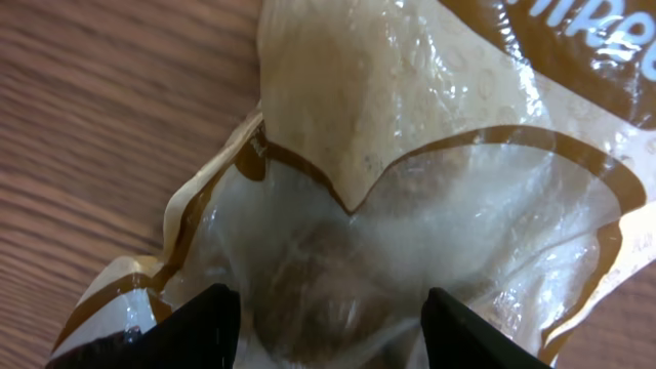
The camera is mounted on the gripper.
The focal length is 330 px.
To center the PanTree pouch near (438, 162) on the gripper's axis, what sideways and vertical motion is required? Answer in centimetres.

right 3.4 cm, then up 3.4 cm

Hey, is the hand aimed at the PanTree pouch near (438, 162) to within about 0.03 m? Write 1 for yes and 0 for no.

0

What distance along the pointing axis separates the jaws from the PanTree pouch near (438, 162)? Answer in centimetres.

2.4 cm

